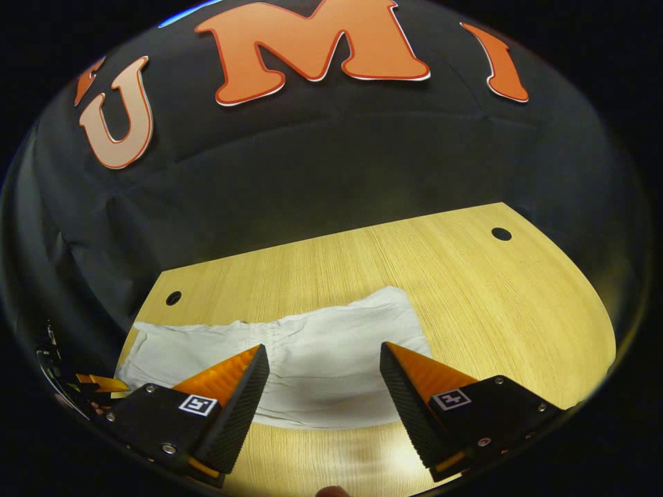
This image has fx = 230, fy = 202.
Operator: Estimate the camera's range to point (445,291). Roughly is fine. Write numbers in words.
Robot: Three hundred forty-three millimetres.
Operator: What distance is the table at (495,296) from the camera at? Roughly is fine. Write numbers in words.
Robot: Two hundred ninety-nine millimetres.
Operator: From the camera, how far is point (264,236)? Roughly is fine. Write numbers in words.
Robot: Five hundred twenty millimetres.
